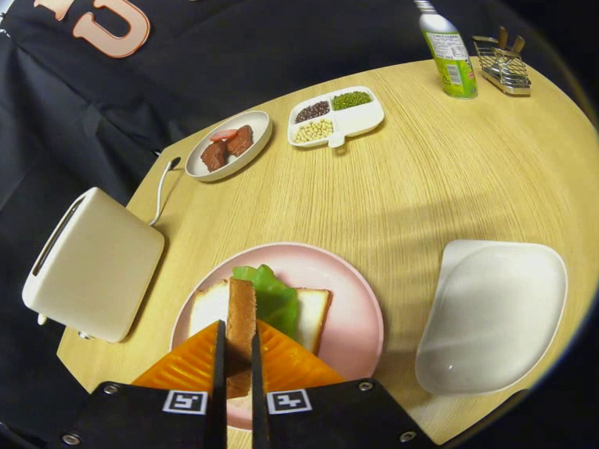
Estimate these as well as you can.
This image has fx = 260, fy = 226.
Which is nearer in depth, the divided dish at (x=337, y=118) or the toaster at (x=95, y=272)? Answer: the toaster
Could you estimate how far the small oval dish at (x=229, y=145) is from the camera? No need to be exact. Answer: 471mm
Does the leafy greens at (x=271, y=296) fall at a range of less than 400mm from the camera? Answer: yes
What's the distance between the small oval dish at (x=229, y=145) and the leafy greens at (x=271, y=296)? No need to be exact. Answer: 378mm
i need the depth for the pink plate at (x=349, y=335)
No need to be exact. Answer: 186mm
Which one is deeper in the image, the point at (x=372, y=256) or the point at (x=291, y=84)? Answer: the point at (x=291, y=84)
